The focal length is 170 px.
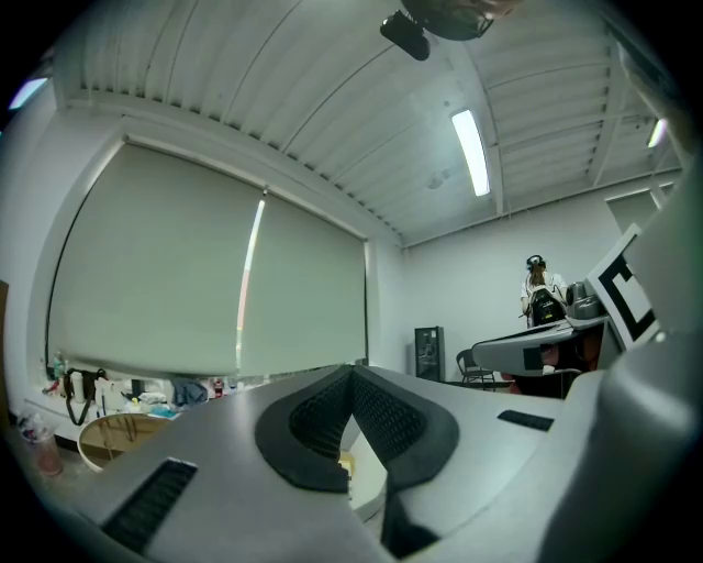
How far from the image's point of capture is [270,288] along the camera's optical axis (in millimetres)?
1492

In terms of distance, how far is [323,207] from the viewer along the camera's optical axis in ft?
6.538

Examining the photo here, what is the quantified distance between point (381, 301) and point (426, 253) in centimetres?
136.7

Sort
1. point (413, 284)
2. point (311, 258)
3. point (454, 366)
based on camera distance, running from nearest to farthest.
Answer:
point (311, 258) → point (454, 366) → point (413, 284)

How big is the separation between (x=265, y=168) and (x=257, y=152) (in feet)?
0.630

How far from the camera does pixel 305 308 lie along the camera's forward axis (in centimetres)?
173.0

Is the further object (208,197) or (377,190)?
(377,190)

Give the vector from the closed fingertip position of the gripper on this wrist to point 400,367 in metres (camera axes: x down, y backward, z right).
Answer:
(1.334, -2.329, 0.866)

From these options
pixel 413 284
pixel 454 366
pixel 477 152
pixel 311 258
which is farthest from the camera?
pixel 413 284

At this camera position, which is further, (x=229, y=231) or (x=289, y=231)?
(x=289, y=231)

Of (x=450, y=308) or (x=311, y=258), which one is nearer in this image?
(x=311, y=258)

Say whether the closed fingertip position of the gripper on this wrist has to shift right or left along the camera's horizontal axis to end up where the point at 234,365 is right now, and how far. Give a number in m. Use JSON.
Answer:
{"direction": "left", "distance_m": 0.896}

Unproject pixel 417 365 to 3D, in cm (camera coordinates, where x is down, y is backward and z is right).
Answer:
(127.4, -225.9, 109.1)

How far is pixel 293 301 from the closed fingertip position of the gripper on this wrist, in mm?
1633

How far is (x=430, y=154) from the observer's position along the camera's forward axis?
1.455 m

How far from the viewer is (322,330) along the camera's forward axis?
1.832 meters

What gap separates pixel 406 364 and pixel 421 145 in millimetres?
3123

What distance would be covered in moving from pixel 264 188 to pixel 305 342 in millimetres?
1728

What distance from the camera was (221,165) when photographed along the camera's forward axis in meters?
1.211

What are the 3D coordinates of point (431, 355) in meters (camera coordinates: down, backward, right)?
(1.085, -2.171, 1.247)

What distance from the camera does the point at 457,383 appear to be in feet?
6.850

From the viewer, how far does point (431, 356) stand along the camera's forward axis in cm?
216.3

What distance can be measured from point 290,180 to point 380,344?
7.757 ft

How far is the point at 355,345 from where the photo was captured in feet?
7.090

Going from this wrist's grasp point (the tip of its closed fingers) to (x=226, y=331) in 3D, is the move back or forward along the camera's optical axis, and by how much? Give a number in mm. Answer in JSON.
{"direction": "forward", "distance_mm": 1014}

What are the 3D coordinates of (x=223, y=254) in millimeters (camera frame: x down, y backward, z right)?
(-233, -1217, -1040)

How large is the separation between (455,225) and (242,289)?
3131mm
